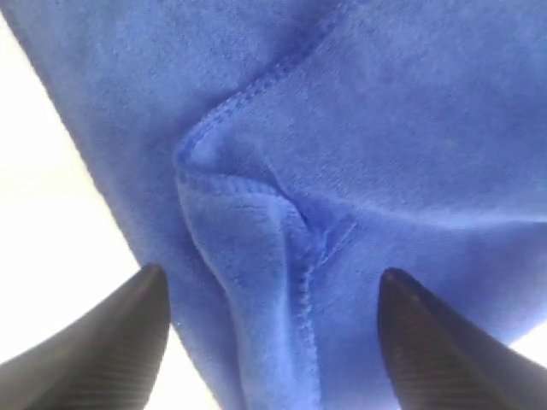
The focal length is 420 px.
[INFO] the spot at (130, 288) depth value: 9.9 centimetres
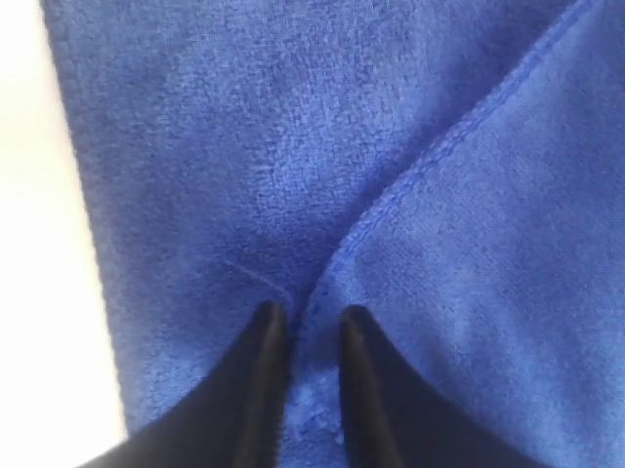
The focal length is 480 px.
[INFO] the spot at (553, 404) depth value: 12.3 centimetres
